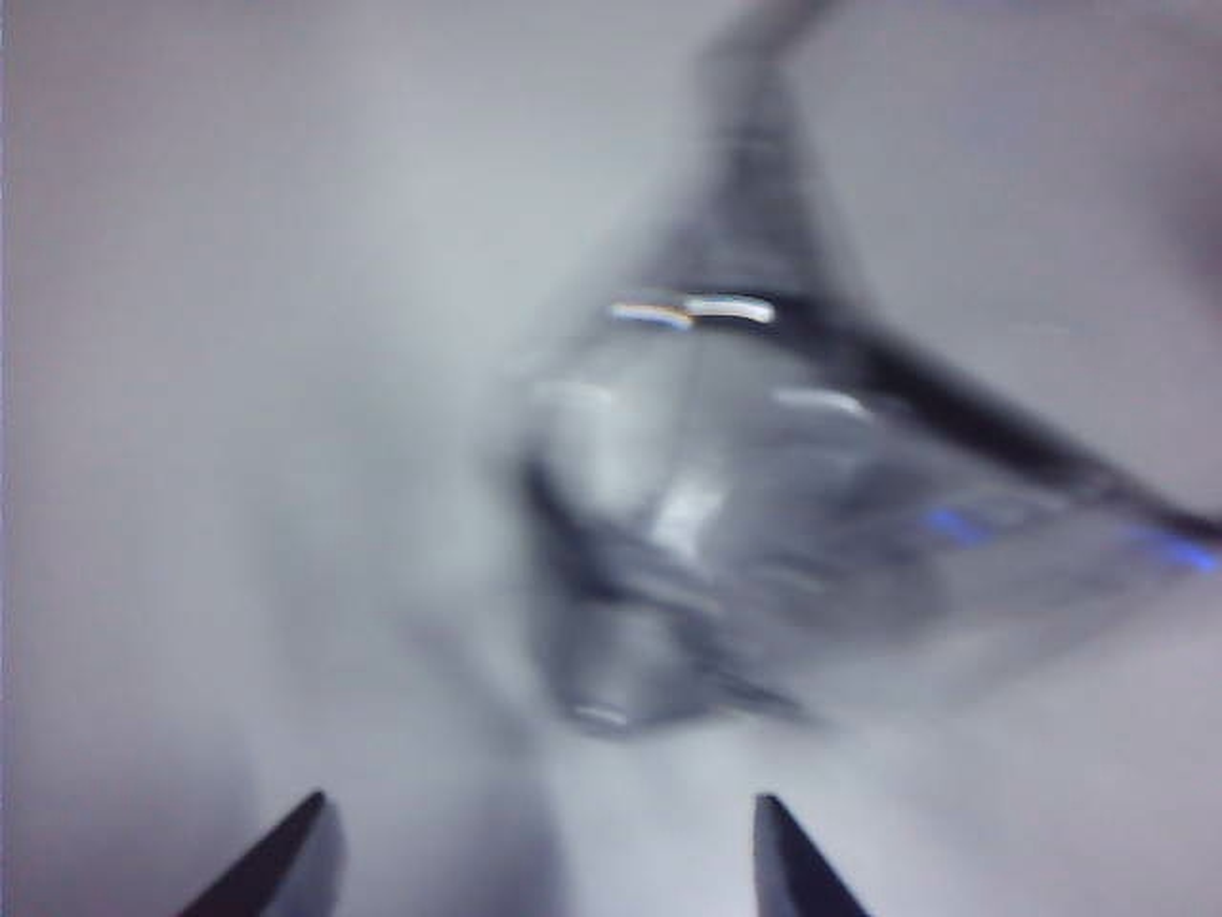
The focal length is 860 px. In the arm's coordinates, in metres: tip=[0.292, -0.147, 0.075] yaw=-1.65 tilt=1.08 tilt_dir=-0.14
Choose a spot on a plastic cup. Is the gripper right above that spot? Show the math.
Plastic cup: pixel (764, 516)
Where the gripper would land: (526, 878)
Error right in the picture ~ 0.044 m
Error up in the picture ~ 0.069 m
Picture right, in the arm's axes = (cos(yaw), sin(yaw)) = (cos(-1.65), sin(-1.65)) = (-0.079, -0.997)
Picture up, in the arm's axes = (-sin(yaw), cos(yaw)) = (0.997, -0.079)
Move = error right * picture right + error up * picture up = 0.044 * (-0.079, -0.997) + 0.069 * (0.997, -0.079) = (0.065, -0.049) m
Goal = tip + move = (0.292, -0.147) + (0.065, -0.049) = (0.357, -0.196) m
Length of the move = sqrt(0.065**2 + (-0.049)**2) = 0.081 m
Lined up (within 0.02 m)? 0.081 >= 0.02, so no
